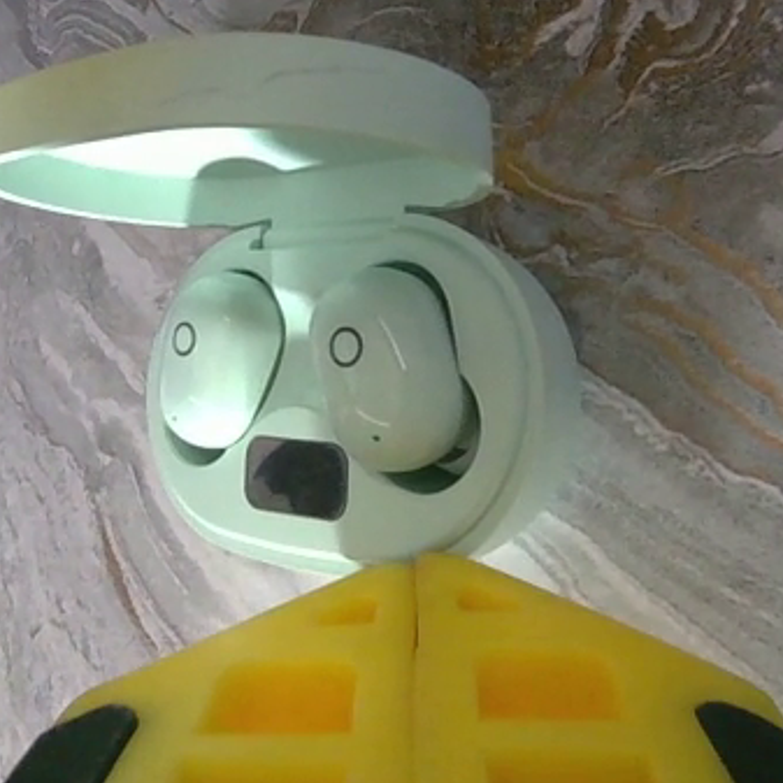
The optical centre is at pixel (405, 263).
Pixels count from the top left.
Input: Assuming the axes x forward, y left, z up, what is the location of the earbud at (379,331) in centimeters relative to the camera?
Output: (9.3, 0.3, -0.7)
